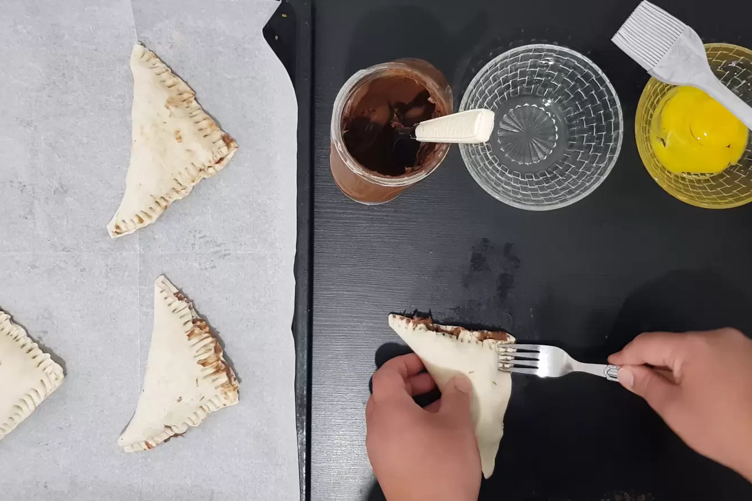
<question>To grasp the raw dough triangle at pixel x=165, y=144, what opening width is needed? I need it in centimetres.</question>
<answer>7.3</answer>
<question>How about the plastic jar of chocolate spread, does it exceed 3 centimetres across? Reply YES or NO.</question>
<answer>YES</answer>
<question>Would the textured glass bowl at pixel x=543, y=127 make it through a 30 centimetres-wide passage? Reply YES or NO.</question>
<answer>YES</answer>
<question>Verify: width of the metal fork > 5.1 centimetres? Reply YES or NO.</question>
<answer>NO</answer>
